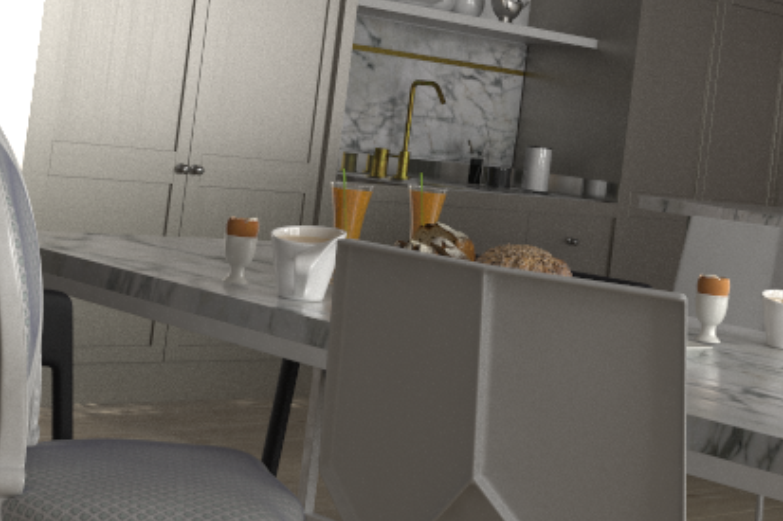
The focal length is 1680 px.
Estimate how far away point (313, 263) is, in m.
2.377
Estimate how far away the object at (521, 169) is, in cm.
599.7
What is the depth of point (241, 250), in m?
2.510
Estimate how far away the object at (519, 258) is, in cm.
265.0
